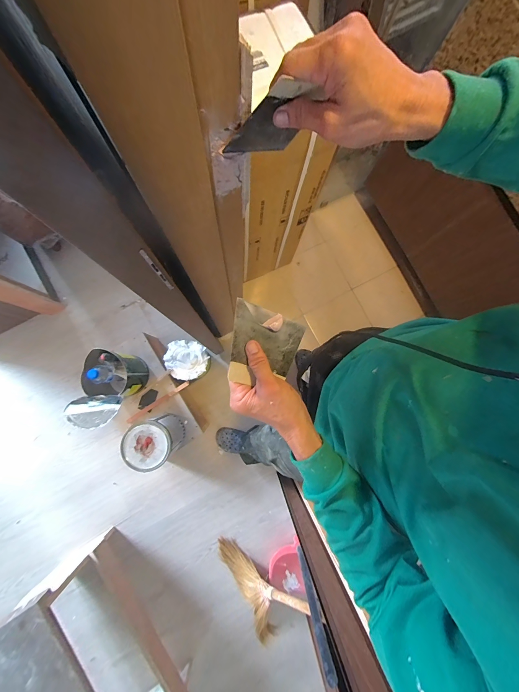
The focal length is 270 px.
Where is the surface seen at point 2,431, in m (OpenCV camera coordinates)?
(-1.317, 0.440, 1.377)

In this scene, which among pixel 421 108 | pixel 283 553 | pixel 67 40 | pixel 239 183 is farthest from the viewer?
pixel 283 553

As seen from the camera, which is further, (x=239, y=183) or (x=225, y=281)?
(x=225, y=281)

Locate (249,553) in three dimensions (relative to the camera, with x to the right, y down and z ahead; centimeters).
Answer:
(-4.6, 98.0, 127.0)

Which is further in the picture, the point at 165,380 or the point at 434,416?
the point at 165,380

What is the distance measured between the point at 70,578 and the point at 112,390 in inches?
32.80

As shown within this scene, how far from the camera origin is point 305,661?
3.946 feet

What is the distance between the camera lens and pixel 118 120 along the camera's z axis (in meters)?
0.21

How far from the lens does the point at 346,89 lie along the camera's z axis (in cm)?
22.2

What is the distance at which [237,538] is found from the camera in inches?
50.79

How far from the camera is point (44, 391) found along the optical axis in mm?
1348

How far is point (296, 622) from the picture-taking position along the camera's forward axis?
123.2 centimetres

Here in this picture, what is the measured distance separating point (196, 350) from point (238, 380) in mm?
846

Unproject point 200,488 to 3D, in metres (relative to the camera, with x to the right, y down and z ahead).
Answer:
(-0.296, 0.721, 1.356)

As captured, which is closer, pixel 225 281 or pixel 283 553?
pixel 225 281

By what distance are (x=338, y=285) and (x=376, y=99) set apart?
52.45 inches

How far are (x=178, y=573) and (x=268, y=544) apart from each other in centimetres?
48.9

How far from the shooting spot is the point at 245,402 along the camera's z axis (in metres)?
0.32

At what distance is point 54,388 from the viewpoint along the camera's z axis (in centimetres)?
134.2

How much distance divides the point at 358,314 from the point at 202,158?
1346mm

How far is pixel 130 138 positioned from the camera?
231 millimetres

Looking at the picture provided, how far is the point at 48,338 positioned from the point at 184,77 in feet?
4.91

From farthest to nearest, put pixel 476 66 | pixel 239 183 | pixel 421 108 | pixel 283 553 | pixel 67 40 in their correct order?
pixel 283 553 > pixel 476 66 > pixel 239 183 > pixel 421 108 > pixel 67 40
